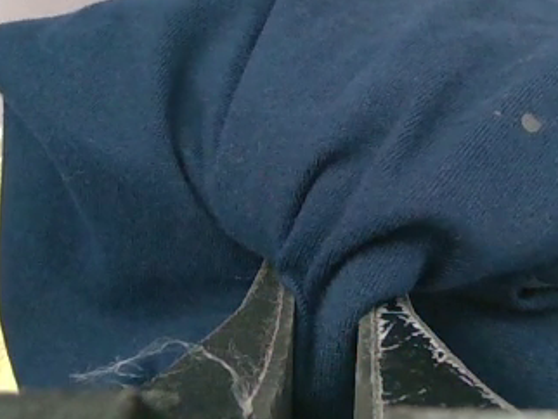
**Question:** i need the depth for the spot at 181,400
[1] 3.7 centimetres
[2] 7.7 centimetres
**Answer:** 2

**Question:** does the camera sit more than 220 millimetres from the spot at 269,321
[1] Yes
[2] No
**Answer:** 2

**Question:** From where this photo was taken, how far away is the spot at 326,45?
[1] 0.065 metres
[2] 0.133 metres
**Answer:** 2

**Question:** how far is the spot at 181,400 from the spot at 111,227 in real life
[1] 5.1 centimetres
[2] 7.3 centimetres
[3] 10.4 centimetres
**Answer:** 2

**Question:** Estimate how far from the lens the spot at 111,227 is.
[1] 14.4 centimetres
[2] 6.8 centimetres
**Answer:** 1

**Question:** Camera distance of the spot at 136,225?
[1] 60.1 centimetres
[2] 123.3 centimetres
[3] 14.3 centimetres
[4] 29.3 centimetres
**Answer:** 3

